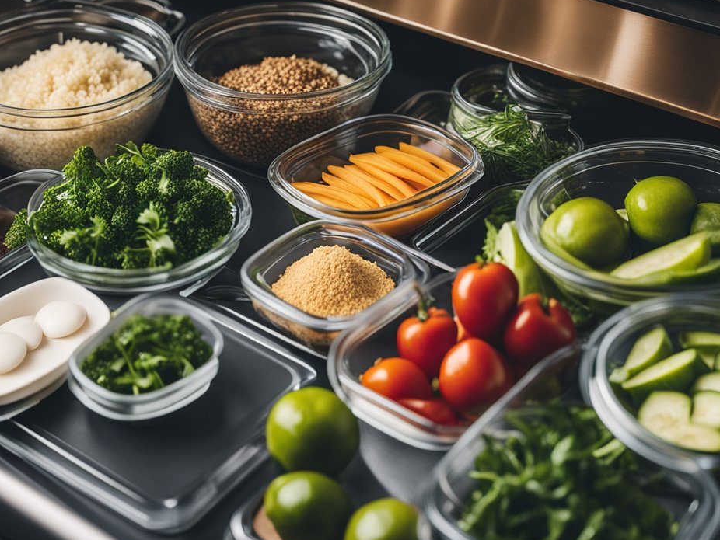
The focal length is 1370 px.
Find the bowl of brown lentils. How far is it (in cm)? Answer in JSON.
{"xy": [279, 74], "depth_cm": 119.5}
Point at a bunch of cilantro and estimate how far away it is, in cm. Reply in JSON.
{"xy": [129, 210], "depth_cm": 103.7}
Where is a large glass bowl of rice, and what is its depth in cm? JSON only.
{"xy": [60, 81], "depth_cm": 117.3}
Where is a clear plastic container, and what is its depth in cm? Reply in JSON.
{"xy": [138, 446], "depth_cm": 93.3}
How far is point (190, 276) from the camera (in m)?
1.030
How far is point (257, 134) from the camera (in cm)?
115.3
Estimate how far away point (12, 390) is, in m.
0.945
